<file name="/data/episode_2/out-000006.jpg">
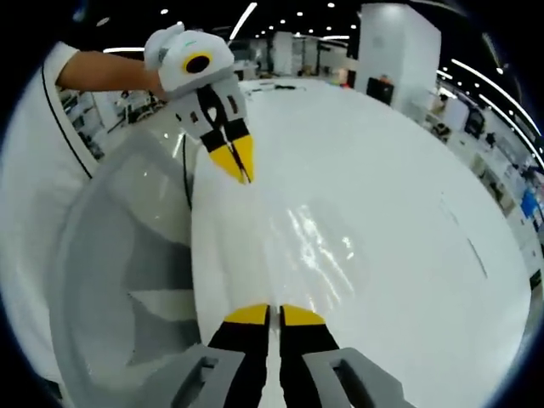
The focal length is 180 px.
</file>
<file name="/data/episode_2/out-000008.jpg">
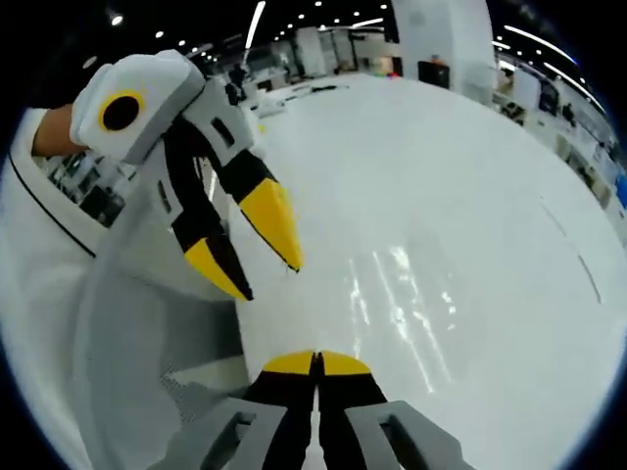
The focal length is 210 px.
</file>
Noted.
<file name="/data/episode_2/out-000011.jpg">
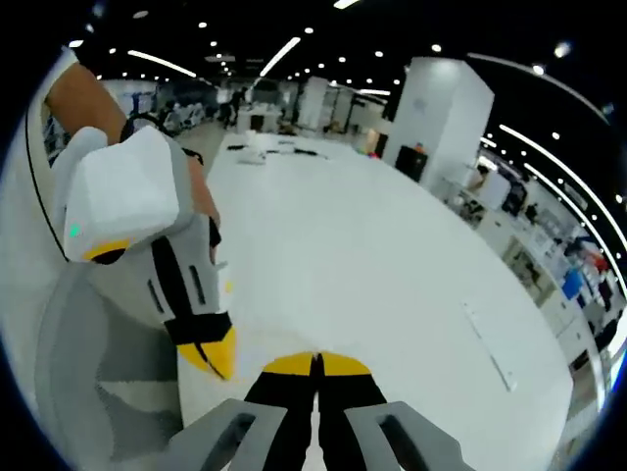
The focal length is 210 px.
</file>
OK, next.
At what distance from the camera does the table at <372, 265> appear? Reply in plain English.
Somewhere near 424 mm.
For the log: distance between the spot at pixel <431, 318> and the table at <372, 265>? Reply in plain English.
Around 167 mm.
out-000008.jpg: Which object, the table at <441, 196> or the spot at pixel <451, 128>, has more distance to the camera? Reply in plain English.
I'd go with the spot at pixel <451, 128>.
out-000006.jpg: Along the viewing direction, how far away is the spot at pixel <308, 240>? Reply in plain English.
Approximately 261 mm.
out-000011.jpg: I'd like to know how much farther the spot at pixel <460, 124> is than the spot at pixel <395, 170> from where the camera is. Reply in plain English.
Just about 518 mm.
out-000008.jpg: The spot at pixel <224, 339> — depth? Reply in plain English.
Looks like 214 mm.
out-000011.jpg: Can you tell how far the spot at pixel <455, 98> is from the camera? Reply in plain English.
It's 1386 mm away.
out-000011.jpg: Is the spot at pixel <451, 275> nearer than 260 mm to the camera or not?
no
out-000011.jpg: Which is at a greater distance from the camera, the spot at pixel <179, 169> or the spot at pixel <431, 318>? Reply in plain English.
The spot at pixel <431, 318>, by depth.
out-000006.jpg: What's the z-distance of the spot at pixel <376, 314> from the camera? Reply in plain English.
183 mm from the camera.
